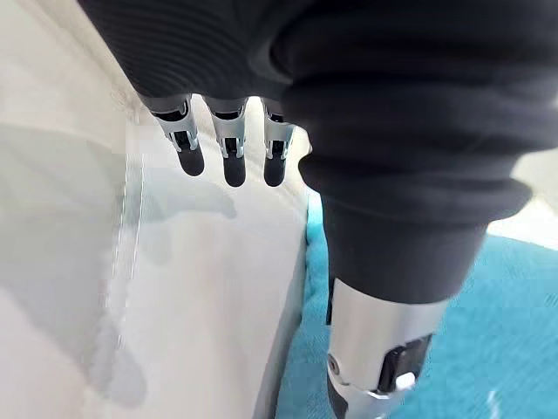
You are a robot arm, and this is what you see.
Hey, which is nearer the camera, the point at (228,141) or the point at (112,333)?
The point at (112,333).
Which of the point at (18,221) or the point at (153,402) is the shorter distance from the camera?
The point at (18,221).
Is the point at (414,95) more distant from the camera than 7 centimetres? (yes/no)
No.
